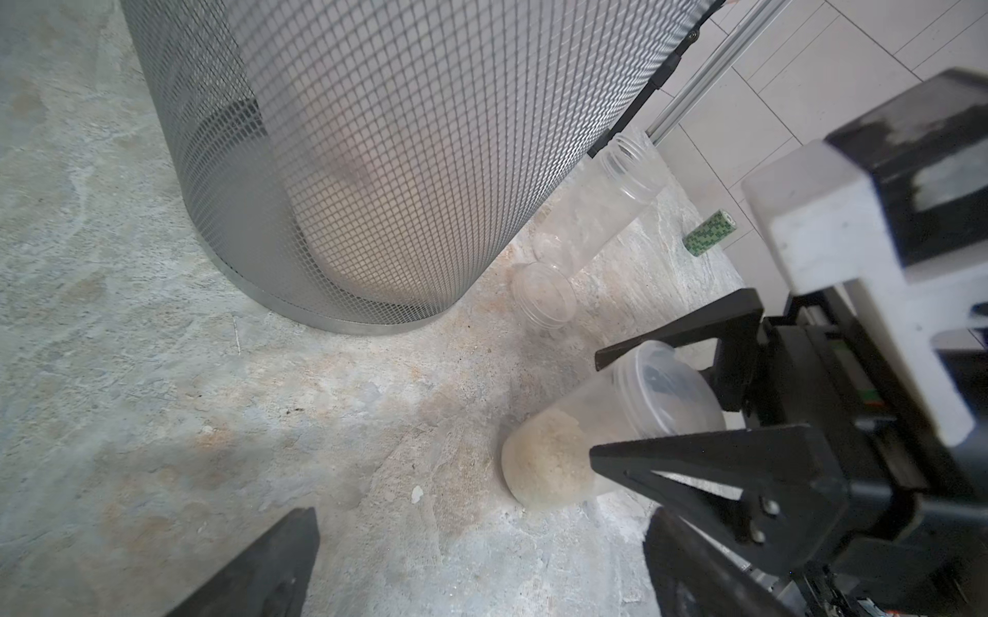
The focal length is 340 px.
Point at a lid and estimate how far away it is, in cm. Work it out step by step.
Location: (540, 286)
Edges: (520, 271), (569, 320)
Size in the image = sqrt((569 - 520)^2 + (320 - 271)^2) = 69 px
True size: about 6.5 cm
Depth = focal length * true size / size in the image = 340 * 6.5 / 69 = 32.0 cm
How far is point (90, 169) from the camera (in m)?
0.200
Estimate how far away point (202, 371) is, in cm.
18.1
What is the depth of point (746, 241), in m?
0.705
